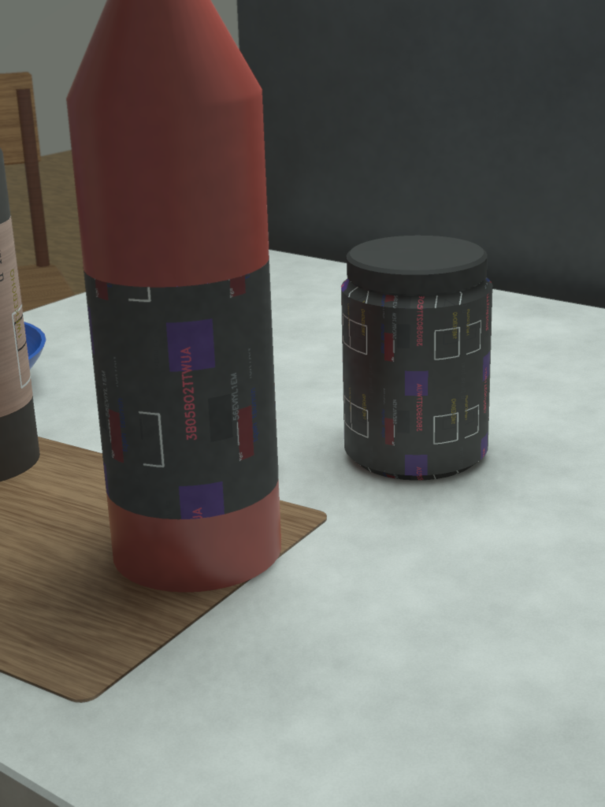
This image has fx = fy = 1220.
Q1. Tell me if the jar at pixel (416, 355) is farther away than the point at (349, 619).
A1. yes

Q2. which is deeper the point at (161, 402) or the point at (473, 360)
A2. the point at (473, 360)

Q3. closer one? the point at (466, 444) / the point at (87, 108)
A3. the point at (87, 108)

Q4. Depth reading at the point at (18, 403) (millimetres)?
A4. around 716 mm

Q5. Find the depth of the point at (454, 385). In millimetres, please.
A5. around 683 mm

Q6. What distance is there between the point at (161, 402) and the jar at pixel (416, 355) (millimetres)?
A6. around 173 mm

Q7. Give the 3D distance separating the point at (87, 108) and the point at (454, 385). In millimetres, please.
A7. around 268 mm

